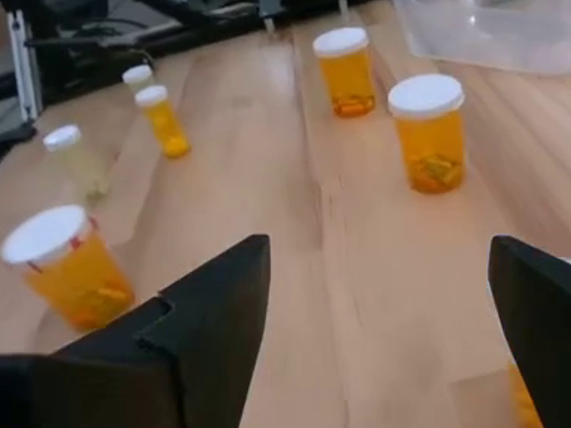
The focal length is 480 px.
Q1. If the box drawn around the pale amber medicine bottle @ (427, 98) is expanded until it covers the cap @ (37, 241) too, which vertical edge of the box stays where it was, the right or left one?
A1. right

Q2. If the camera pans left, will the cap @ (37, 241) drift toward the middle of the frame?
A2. yes

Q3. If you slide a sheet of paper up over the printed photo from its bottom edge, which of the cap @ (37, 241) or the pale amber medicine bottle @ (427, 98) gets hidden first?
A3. the cap

